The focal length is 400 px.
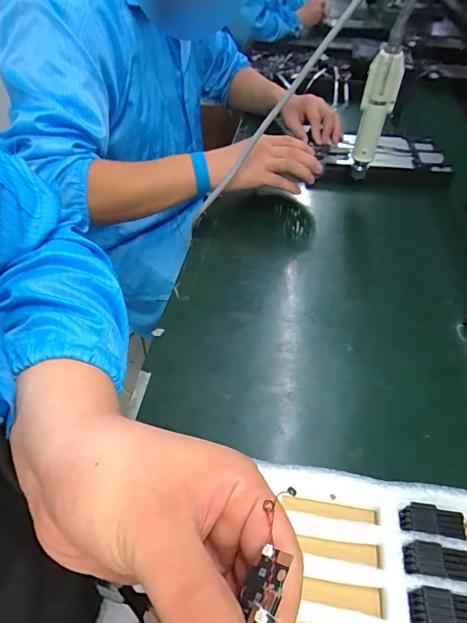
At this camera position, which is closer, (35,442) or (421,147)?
(35,442)

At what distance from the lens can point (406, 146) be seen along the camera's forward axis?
802 mm

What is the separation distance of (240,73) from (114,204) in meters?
0.612

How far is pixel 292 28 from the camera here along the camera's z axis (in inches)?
58.04

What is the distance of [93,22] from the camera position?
0.511 m

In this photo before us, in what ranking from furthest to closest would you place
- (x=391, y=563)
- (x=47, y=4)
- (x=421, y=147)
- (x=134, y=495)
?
1. (x=421, y=147)
2. (x=47, y=4)
3. (x=391, y=563)
4. (x=134, y=495)

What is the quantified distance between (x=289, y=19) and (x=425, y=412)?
5.032 feet

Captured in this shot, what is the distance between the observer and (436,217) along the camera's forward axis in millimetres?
627

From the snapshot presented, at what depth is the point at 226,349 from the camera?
0.437 metres

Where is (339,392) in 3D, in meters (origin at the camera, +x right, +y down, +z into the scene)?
(0.108, 0.082, 0.408)

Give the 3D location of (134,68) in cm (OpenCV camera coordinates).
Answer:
(-14.1, -34.3, 56.7)

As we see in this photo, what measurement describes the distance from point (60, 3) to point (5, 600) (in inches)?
23.64

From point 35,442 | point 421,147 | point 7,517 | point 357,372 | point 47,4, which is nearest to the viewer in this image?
point 35,442

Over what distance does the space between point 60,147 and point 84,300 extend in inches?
13.22

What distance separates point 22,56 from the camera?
0.499 m

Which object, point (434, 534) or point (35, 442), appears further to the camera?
point (434, 534)

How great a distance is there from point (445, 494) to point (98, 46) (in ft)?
2.035

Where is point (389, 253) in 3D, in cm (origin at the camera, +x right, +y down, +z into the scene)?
(23.1, -8.5, 59.3)

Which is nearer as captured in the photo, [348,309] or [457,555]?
[457,555]

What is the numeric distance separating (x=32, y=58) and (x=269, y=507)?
577 millimetres

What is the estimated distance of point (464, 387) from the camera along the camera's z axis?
0.423m

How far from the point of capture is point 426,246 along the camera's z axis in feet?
1.924

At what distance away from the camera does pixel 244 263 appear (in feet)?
1.799
